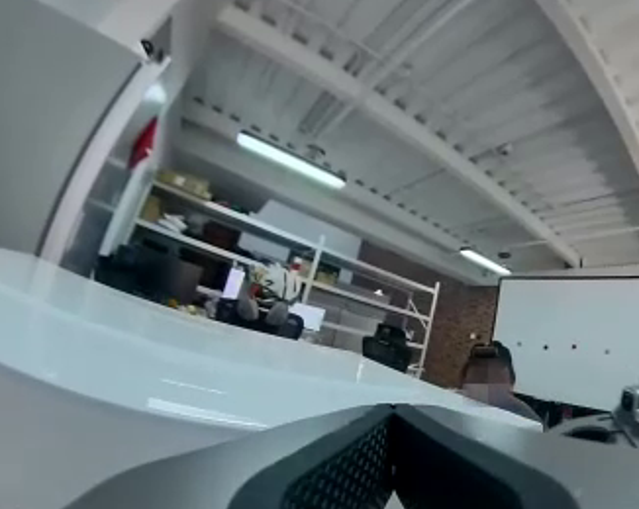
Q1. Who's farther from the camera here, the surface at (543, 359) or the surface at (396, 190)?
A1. The surface at (396, 190).

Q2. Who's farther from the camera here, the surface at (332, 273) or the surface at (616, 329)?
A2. The surface at (332, 273).

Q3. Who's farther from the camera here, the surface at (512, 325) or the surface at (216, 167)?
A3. The surface at (216, 167).

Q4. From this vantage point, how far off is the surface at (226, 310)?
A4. 1.72 meters.

